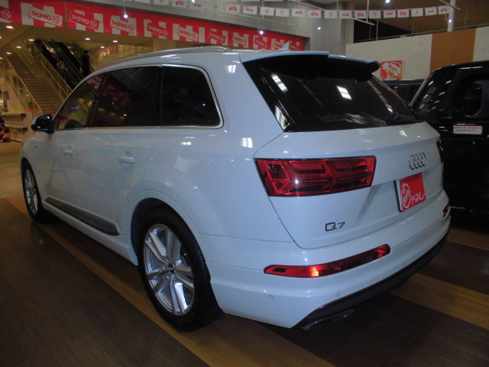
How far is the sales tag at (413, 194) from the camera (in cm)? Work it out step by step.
Endpoints: (407, 176), (413, 206)
True size ~ 16.7 cm
Apparent size = sqrt((413 - 407)**2 + (206 - 176)**2) = 31 px
Focal length ~ 370 px
Distance = focal length * true size / apparent size = 370 * 16.7 / 31 = 199.3 cm
